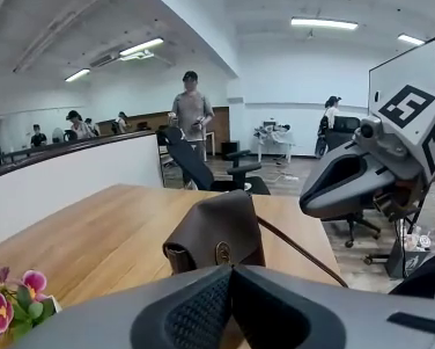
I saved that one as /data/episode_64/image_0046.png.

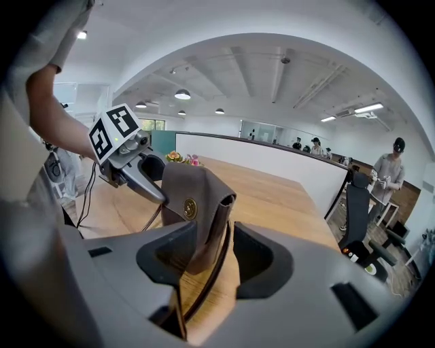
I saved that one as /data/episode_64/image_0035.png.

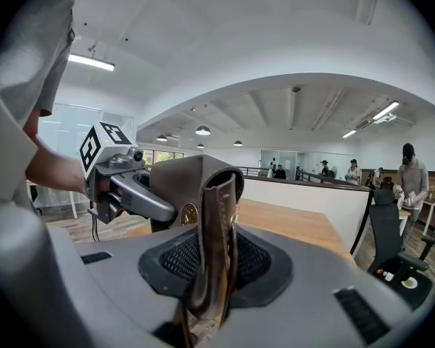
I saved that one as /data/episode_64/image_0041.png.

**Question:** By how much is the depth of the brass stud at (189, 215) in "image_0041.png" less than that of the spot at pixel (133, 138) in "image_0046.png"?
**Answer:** 97 cm

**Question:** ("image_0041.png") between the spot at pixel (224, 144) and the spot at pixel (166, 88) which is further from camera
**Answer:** The spot at pixel (224, 144)

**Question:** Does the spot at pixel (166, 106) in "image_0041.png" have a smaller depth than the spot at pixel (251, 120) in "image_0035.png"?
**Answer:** Yep

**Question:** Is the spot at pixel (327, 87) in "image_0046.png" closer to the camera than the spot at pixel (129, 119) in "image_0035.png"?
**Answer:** Nope

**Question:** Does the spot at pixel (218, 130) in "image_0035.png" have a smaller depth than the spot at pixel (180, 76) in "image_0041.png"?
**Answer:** Nope

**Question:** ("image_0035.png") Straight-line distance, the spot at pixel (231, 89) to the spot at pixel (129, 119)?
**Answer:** 635 cm

